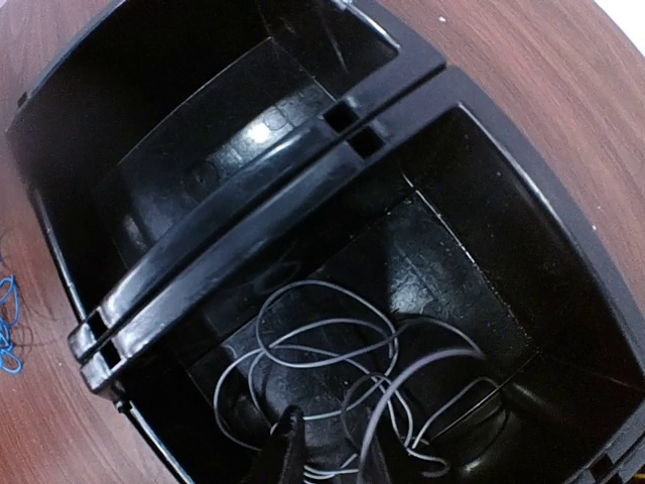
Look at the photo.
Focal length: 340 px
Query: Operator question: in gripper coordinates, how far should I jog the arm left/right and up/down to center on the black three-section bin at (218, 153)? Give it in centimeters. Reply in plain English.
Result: To center the black three-section bin at (218, 153) on the tool axis, the gripper moves 6 cm left and 6 cm up.
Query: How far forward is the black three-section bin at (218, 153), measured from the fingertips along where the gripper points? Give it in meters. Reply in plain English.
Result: The forward distance from the fingertips along the approach axis to the black three-section bin at (218, 153) is 0.11 m.
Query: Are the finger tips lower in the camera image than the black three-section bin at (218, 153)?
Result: Yes.
